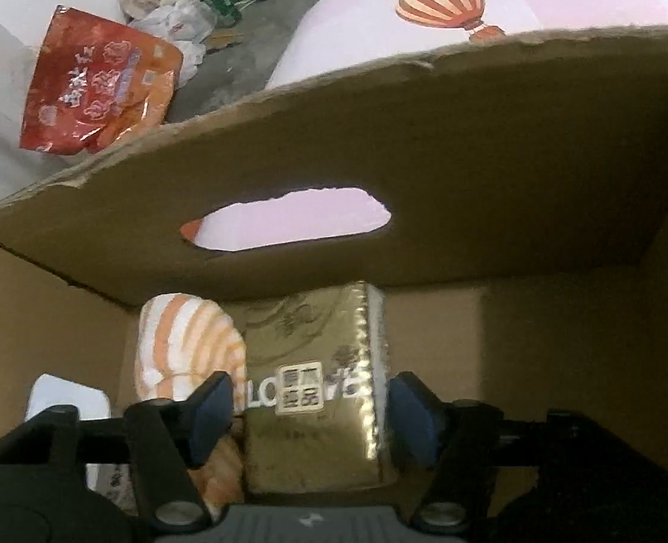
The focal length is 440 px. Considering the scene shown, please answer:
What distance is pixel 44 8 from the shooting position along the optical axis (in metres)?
0.90

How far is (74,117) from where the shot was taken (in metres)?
0.99

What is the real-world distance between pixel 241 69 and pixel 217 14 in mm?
331

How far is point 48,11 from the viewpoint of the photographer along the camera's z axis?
0.92 metres

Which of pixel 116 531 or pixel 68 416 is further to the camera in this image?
pixel 68 416

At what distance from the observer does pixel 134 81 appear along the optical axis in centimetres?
105.7

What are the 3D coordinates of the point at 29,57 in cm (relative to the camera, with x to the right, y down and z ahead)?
(-76.5, -55.6, 85.9)

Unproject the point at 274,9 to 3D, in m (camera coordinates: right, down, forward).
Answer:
(-0.168, -0.795, 1.198)

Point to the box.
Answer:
(515, 163)

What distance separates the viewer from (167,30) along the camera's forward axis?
3.807 ft

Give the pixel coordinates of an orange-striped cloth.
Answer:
(185, 349)

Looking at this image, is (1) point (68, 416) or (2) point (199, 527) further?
(1) point (68, 416)

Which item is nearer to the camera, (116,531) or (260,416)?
(116,531)

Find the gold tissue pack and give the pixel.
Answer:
[314,391]

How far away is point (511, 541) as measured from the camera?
1.96 inches

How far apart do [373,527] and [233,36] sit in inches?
55.36

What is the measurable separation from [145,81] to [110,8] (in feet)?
1.55

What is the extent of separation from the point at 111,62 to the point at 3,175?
45.7 cm

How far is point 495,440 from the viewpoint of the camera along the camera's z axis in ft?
0.26

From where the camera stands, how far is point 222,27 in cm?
125.4
